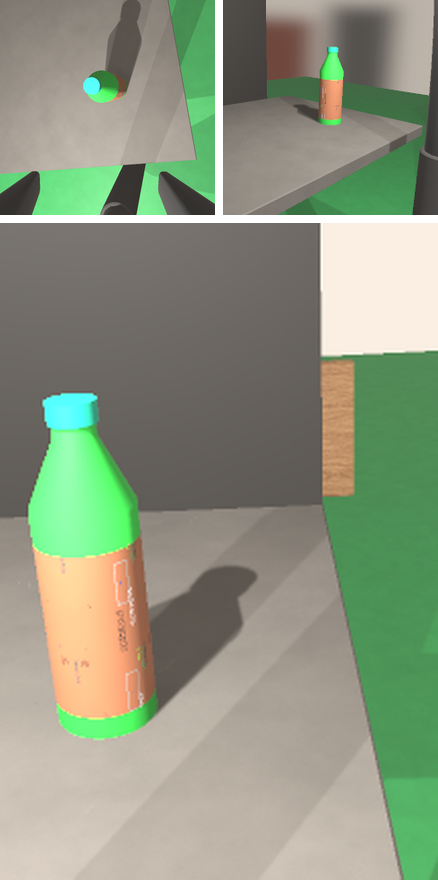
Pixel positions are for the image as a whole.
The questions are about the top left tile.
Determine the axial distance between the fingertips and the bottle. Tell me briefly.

The bottle: 28 centimetres.

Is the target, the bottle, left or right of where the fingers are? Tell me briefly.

That's right.

